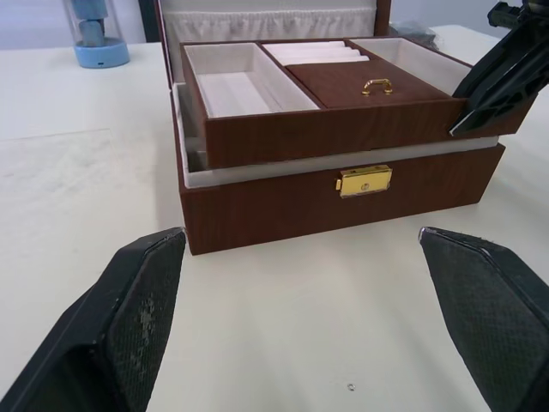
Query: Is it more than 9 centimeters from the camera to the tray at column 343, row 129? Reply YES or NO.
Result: YES
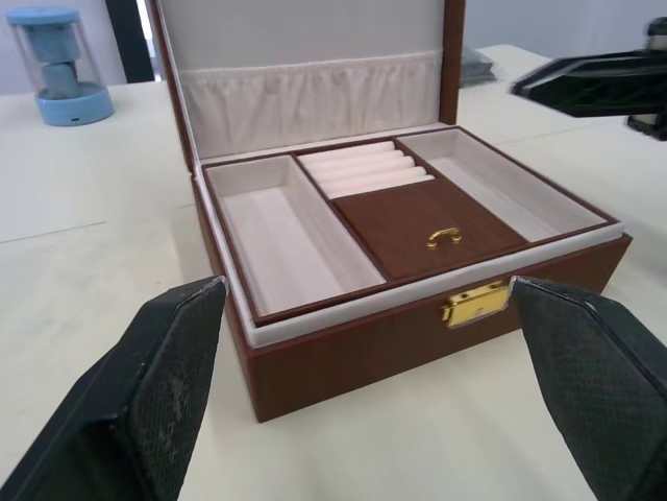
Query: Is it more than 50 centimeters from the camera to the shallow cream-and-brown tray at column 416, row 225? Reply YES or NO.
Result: NO
